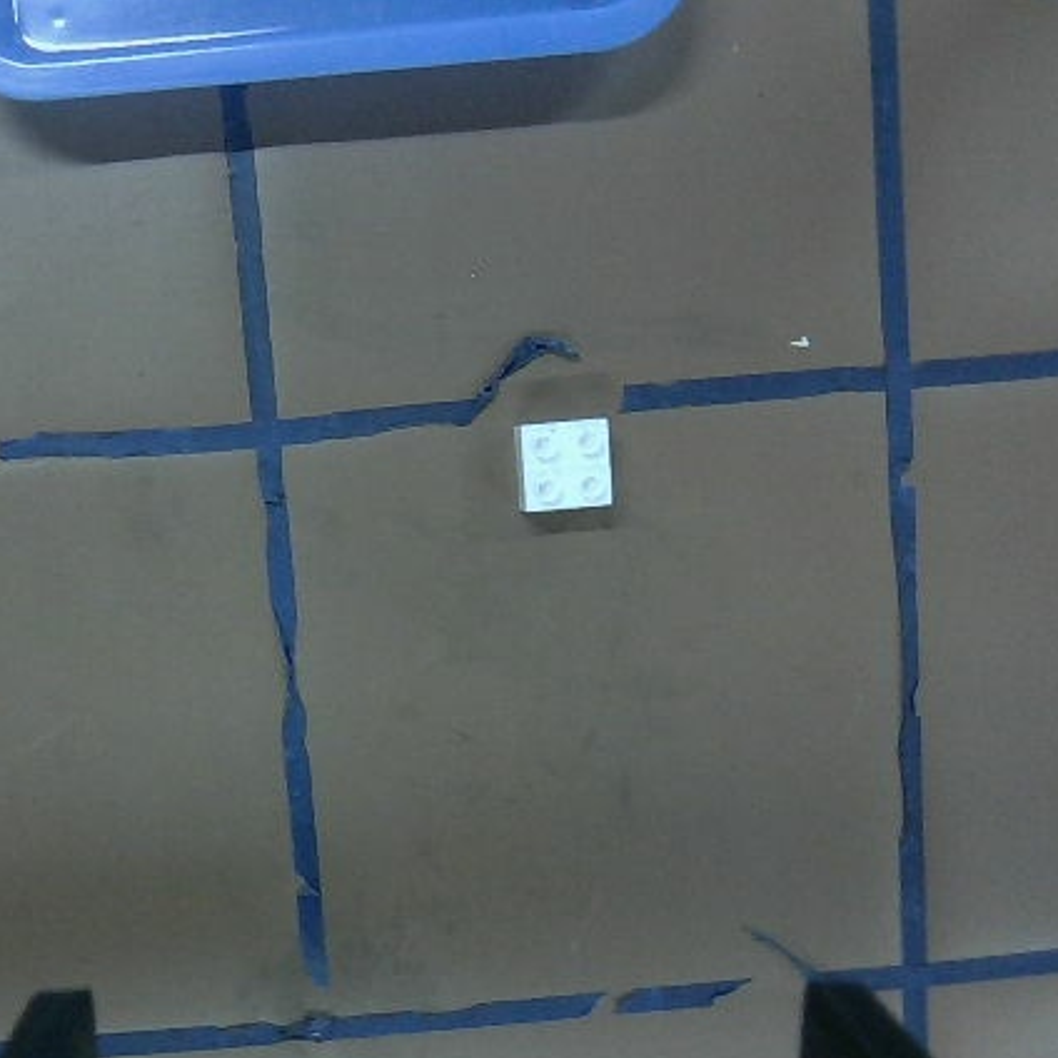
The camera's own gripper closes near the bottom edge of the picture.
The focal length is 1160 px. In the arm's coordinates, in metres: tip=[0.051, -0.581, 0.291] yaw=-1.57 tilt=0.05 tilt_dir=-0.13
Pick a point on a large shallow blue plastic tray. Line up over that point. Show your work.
Large shallow blue plastic tray: pixel (38, 48)
Where the gripper would land: (386, 697)
Offset right in the image ≈ -0.122 m
Offset up in the image ≈ 0.242 m
Image right, in the arm's axes = (cos(yaw), sin(yaw)) = (cos(-1.57), sin(-1.57)) = (0.001, -1.000)
Image up, in the arm's axes = (-sin(yaw), cos(yaw)) = (1.000, 0.001)
Move = offset right × image right + offset up × image up = -0.122 × (0.001, -1.000) + 0.242 × (1.000, 0.001) = (0.242, 0.122) m
Goal = tip + move = (0.051, -0.581) + (0.242, 0.122) = (0.293, -0.459) m
Length of the move = √(0.242² + 0.122²) = 0.271 m
Already lined up (within 0.02 m)? 0.271 ≥ 0.02, so no
